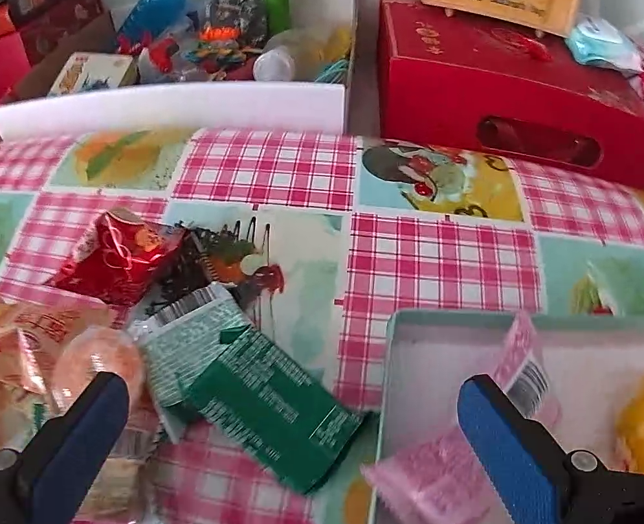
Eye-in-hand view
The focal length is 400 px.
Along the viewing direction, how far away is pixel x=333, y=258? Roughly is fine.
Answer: 24 cm
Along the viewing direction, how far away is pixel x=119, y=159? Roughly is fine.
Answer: 28 cm
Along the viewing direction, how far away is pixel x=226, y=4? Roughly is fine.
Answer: 45 cm
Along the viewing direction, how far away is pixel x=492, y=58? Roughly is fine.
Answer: 34 cm
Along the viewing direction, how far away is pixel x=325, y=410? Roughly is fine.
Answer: 16 cm
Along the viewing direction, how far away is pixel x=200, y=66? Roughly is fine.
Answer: 42 cm
